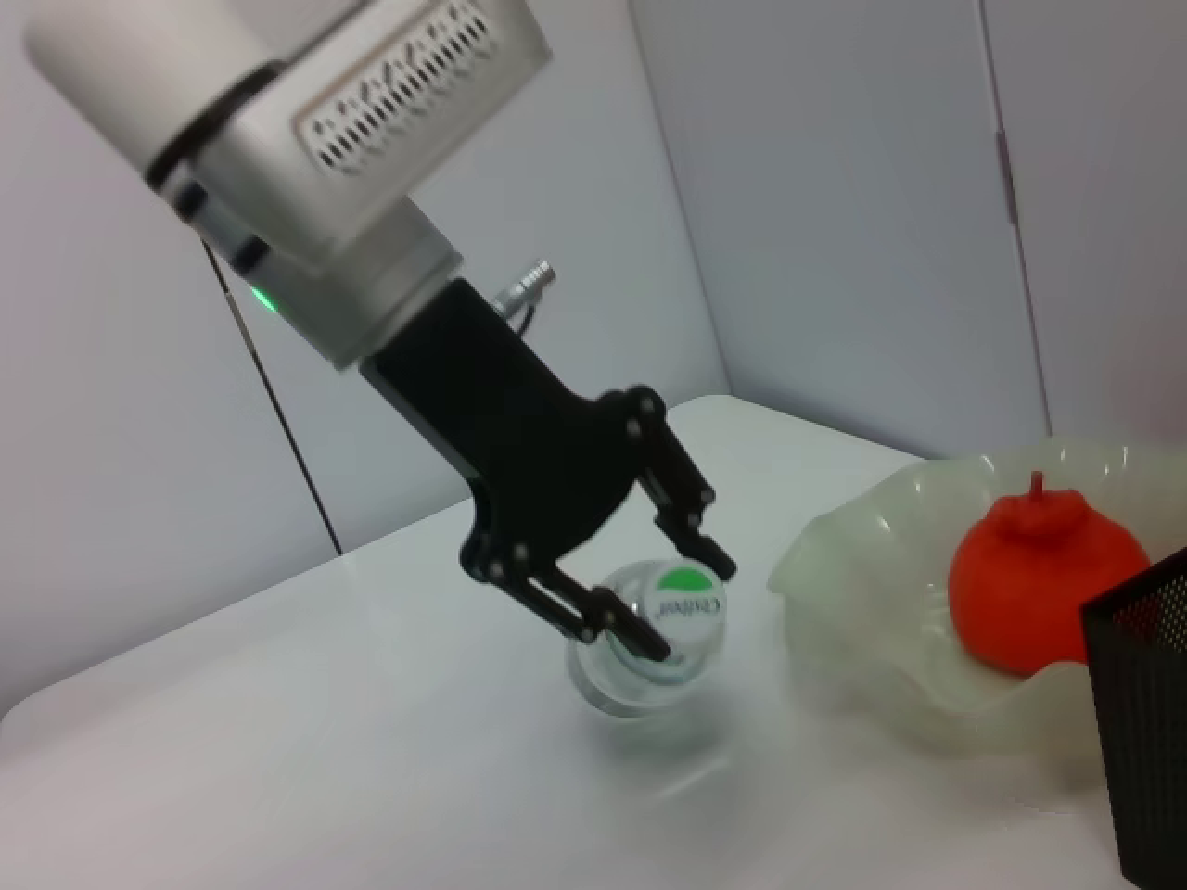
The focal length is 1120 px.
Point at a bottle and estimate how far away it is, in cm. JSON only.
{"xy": [648, 670], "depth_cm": 44.4}
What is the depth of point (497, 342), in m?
0.37
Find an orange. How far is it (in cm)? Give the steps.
Location: (1039, 573)
Edge pixels: (982, 663), (1088, 504)
Size in the image = √((1088 - 982)² + (663 - 504)²) = 191 px
True size ≈ 8.4 cm
Distance from the camera = focal length · true size / size in the image = 1120 · 8.4 / 191 = 49.3 cm
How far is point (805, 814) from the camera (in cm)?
46.0
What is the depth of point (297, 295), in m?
0.34
